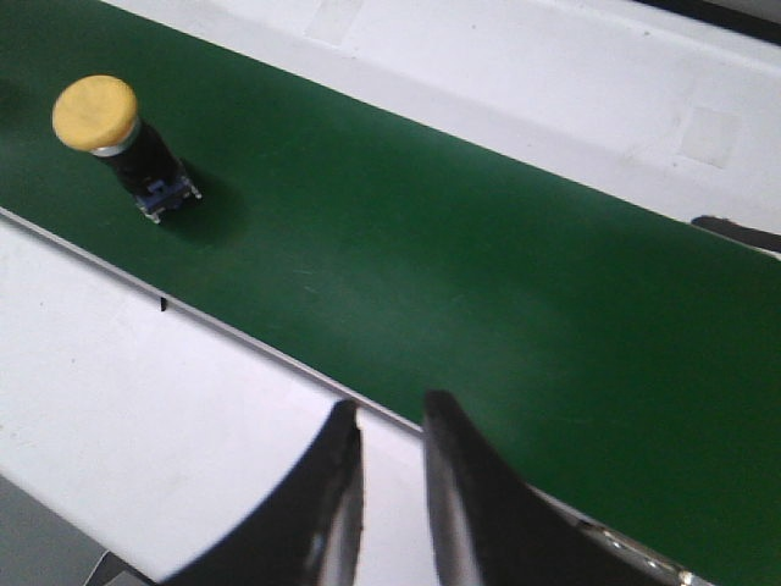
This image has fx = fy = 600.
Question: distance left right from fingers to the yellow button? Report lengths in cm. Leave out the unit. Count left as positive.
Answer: +13.3

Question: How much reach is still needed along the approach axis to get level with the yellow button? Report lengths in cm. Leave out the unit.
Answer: 17.7

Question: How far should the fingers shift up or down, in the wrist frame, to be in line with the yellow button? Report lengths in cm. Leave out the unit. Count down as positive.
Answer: -4.7

